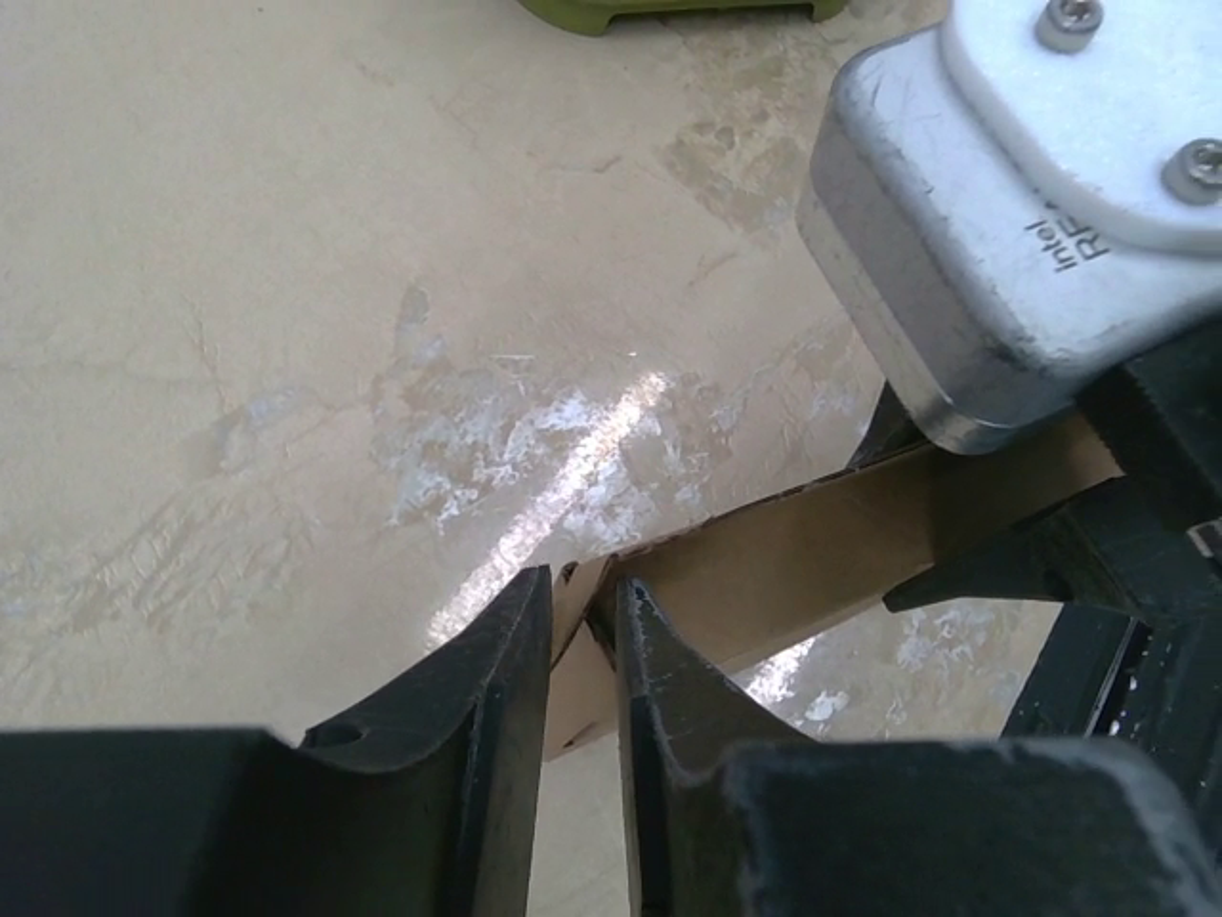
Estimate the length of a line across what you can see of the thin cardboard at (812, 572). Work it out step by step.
True size ≈ 3.5 cm
Endpoints: (776, 496), (836, 622)
Size in the image = √((836 - 776)² + (622 - 496)²) = 140 px
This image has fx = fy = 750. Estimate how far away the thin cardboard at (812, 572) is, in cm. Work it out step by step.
Distance from the camera = focal length × true size / size in the image = 750 × 3.5 / 140 = 18.8 cm
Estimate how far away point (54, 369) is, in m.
0.316
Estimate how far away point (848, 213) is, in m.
0.082
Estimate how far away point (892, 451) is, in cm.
19.2
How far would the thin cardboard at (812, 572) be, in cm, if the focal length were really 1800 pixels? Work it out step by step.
Distance from the camera = focal length × true size / size in the image = 1800 × 3.5 / 140 = 45.0 cm
